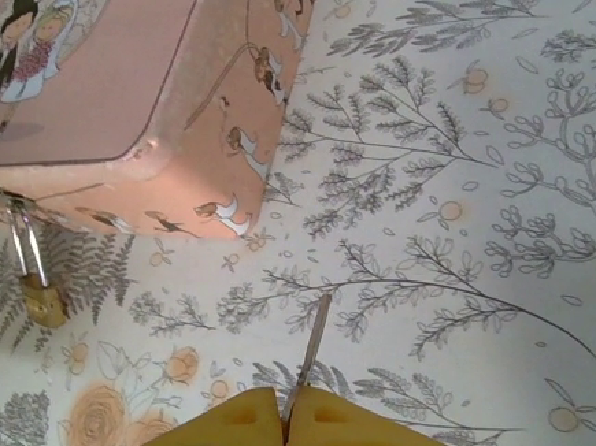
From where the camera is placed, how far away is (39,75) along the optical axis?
0.879 feet

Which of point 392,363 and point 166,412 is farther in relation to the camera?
point 166,412

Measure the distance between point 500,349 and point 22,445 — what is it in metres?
0.25

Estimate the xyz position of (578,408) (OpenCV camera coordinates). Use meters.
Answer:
(0.094, 0.062, 0.182)

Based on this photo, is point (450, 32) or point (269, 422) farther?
point (450, 32)

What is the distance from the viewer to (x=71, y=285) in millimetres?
319

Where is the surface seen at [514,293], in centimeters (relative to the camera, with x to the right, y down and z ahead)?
(8.2, 2.7, 20.6)

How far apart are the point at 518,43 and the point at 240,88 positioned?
0.13m

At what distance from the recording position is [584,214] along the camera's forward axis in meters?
0.21

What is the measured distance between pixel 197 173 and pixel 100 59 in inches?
2.96

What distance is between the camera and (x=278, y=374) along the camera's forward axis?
9.26 inches

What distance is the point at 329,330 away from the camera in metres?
0.23

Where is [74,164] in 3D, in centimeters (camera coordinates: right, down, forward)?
(-9.4, -2.5, 22.1)

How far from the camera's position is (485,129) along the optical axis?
9.45 inches

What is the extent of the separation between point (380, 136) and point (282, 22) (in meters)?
0.09

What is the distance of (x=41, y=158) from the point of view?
9.20 inches

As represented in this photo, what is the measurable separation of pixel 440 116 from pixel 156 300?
172 millimetres

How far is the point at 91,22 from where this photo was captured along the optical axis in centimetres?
26.5

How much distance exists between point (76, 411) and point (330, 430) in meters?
0.24

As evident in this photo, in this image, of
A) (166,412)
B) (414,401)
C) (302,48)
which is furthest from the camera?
(302,48)

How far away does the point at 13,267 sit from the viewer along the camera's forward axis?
353mm

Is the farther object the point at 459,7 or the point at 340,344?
the point at 459,7

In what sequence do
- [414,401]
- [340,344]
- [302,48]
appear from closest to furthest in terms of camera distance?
[414,401] → [340,344] → [302,48]
